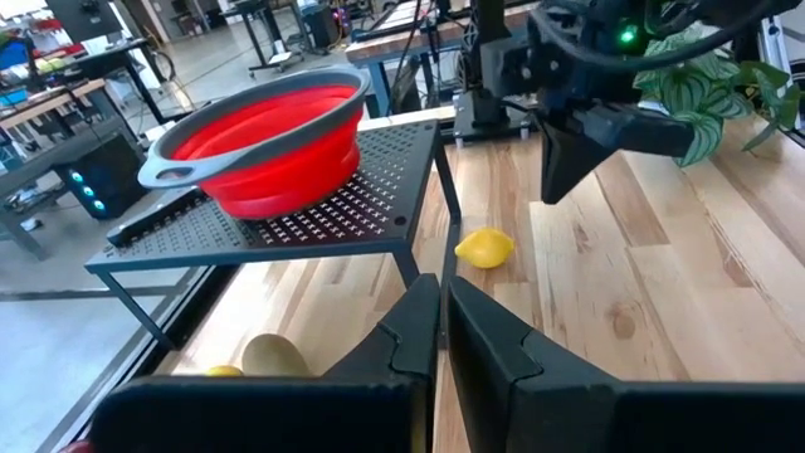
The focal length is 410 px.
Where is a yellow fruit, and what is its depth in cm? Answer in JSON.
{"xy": [484, 249], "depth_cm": 47.1}
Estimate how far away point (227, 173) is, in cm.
30.9
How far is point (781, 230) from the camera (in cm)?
43.9
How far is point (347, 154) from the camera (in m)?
0.374
